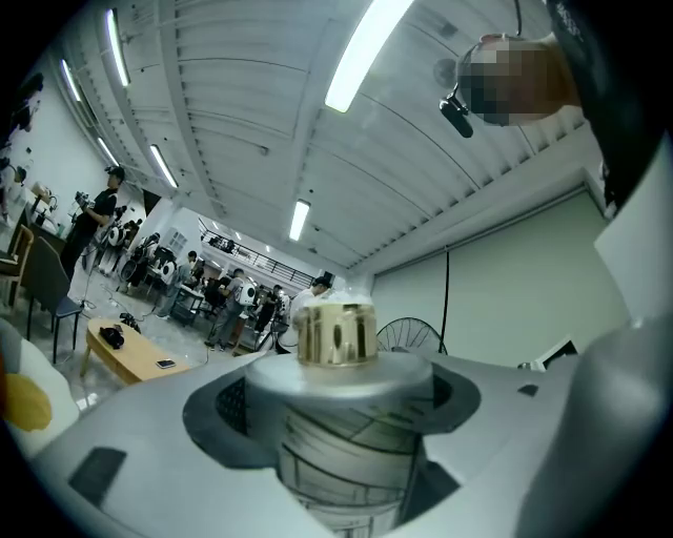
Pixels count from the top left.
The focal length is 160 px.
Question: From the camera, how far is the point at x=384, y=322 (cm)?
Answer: Around 251.2 centimetres.

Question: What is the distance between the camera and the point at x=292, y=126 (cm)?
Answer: Around 134.4 centimetres.

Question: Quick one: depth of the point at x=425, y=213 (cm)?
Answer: Around 190.3 centimetres.

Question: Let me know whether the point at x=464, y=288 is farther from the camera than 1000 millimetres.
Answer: Yep.

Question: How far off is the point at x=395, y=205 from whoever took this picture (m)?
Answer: Around 1.972 metres.

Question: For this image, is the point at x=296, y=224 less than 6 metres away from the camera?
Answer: Yep.

